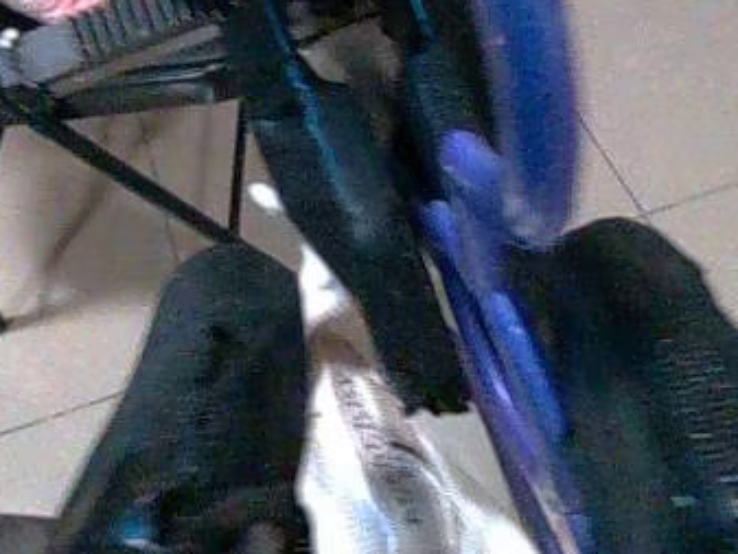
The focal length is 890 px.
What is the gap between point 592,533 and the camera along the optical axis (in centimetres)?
7.2

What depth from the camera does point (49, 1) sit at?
774mm

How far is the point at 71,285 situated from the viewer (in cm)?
112.0

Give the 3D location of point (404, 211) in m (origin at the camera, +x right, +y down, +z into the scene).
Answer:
(0.005, -0.010, 0.125)

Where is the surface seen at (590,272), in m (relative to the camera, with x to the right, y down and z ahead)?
(0.020, -0.001, 0.080)

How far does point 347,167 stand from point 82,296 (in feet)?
3.442

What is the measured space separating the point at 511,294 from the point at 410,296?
2.7 centimetres

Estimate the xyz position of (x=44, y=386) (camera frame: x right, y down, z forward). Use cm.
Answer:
(-38.1, 12.7, 104.6)

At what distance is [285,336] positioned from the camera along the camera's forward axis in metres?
0.086

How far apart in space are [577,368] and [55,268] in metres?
1.141

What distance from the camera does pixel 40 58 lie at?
15.8 cm

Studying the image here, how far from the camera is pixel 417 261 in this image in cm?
12.0

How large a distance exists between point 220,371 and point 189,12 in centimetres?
9.6

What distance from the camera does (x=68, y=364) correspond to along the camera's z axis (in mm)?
1058

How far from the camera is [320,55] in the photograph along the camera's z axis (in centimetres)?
14.4

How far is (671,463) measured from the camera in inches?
2.56
